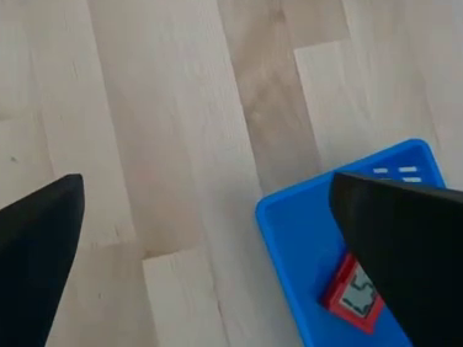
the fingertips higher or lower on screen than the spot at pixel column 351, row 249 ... Higher.
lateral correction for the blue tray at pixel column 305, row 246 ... Right: 3.2 in.
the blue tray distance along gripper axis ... 5.4 in.
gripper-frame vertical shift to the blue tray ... Down: 4.9 in.
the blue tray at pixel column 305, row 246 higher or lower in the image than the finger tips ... Lower.
